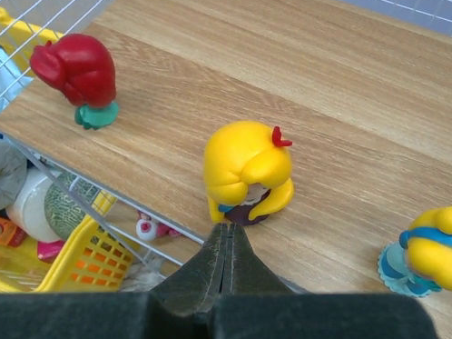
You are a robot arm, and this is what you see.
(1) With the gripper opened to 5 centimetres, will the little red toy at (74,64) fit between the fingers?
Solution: yes
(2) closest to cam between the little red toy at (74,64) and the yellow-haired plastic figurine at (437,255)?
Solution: the yellow-haired plastic figurine
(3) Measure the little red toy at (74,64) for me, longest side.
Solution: 4.9 centimetres
